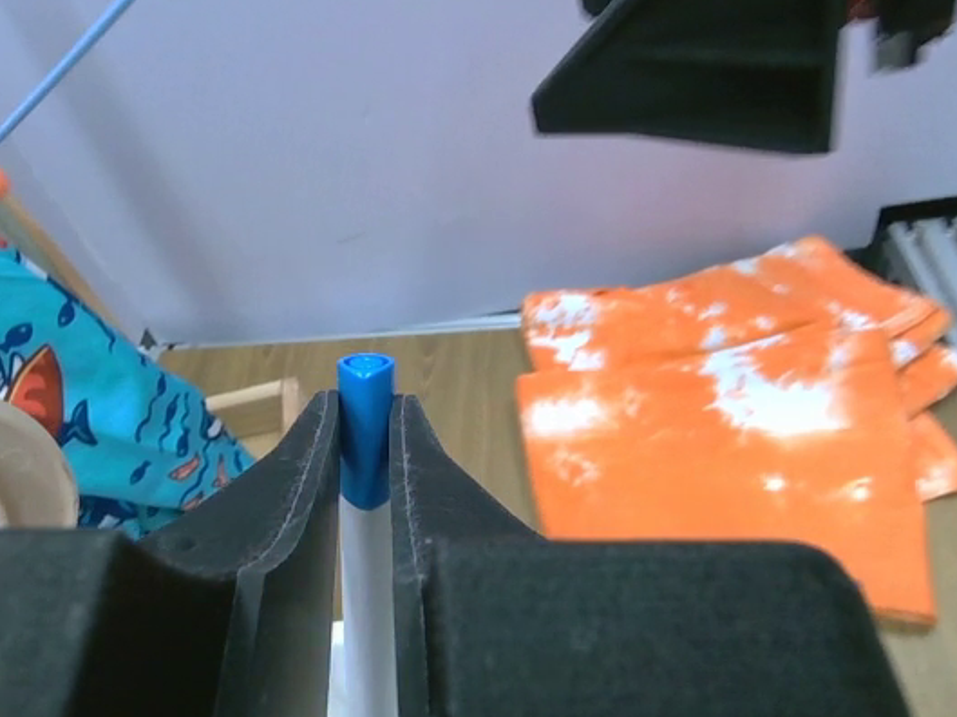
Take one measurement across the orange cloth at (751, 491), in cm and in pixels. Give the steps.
True size ≈ 24.6 cm
Endpoints: (542, 522), (912, 468)
Size in pixels = √((912 − 542)² + (522 − 468)²) = 374 px
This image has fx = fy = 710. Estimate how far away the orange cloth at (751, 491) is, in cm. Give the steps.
Distance = focal length × true size / size in pixels = 710 × 24.6 / 374 = 46.7 cm
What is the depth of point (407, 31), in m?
0.539
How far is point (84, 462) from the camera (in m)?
0.358
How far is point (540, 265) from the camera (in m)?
0.703
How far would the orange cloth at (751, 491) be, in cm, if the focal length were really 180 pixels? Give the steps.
Distance = focal length × true size / size in pixels = 180 × 24.6 / 374 = 11.8 cm
